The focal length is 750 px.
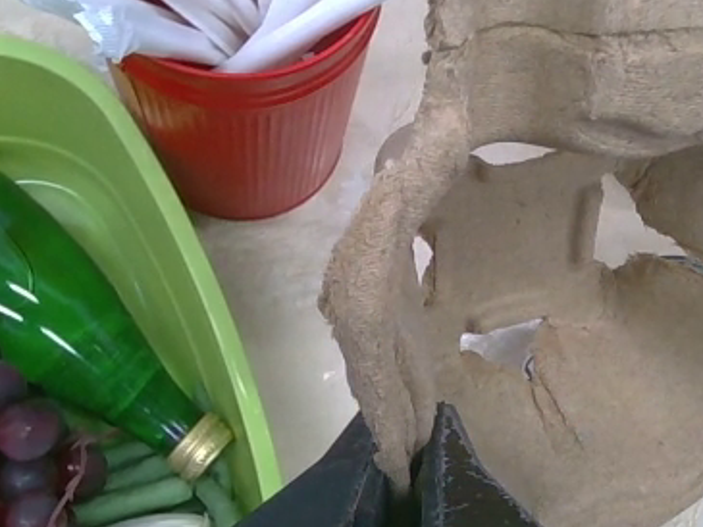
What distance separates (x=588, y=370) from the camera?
160 mm

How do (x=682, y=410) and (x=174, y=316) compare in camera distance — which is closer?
(x=682, y=410)

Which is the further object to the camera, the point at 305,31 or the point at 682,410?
the point at 305,31

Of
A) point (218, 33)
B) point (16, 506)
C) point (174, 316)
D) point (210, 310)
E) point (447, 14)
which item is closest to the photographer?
point (447, 14)

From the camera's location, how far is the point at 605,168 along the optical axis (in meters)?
0.149

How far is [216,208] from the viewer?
381 millimetres

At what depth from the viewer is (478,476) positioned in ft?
0.330

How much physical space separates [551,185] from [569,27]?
0.208 ft

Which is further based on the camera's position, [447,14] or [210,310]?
[210,310]

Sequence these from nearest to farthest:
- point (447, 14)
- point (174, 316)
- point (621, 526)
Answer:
point (447, 14), point (621, 526), point (174, 316)

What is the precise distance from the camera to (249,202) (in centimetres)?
37.0

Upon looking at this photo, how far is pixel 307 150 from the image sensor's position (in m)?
0.332

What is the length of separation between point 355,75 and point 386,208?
21.9 cm

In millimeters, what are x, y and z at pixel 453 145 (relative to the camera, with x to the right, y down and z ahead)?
(12, -14, 88)

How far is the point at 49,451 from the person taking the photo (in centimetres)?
28.0

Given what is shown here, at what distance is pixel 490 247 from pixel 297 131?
166 millimetres

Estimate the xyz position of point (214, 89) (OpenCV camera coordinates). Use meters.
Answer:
(-0.044, -0.057, 0.257)

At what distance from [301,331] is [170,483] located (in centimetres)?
9.7

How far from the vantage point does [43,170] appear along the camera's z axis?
1.254 ft

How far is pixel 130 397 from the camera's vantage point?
32.3 cm

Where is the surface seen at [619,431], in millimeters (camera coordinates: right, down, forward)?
(57, 36, 153)

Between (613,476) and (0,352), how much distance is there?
243 millimetres

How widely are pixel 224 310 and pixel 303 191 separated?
10.2 cm
